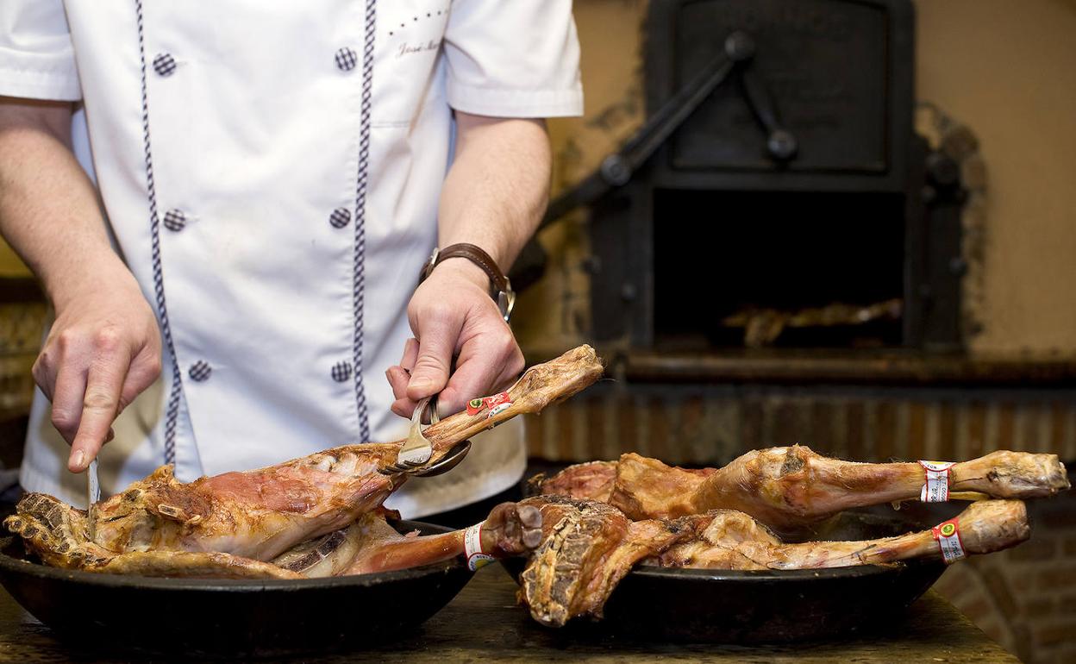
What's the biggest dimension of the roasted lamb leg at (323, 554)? 34.3cm
